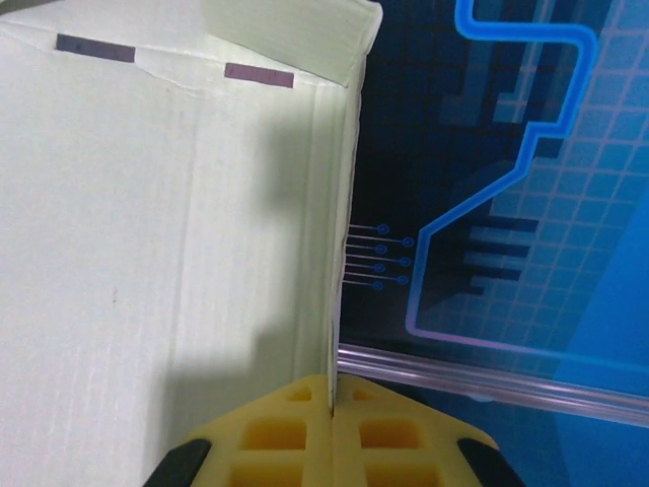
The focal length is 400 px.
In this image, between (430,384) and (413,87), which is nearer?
(413,87)

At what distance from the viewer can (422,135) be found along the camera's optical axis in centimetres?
50.6

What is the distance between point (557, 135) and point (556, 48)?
0.098 m

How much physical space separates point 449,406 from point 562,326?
0.228 meters

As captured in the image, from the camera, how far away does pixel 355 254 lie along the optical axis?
0.636 meters

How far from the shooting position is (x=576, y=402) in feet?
2.162

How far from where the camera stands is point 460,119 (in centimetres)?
48.5

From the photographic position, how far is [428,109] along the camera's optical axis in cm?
48.6

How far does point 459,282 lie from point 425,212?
13.6cm

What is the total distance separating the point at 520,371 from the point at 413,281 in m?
0.267

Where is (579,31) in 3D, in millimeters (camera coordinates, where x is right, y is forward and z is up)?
(264, 410, 225)

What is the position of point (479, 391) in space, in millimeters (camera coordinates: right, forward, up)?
(268, 691, -251)

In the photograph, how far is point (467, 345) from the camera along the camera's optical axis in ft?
2.261

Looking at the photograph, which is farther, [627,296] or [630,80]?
[627,296]

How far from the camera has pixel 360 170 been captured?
21.74 inches

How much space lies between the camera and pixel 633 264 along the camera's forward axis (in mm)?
535

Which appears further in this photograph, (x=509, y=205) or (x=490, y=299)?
(x=490, y=299)
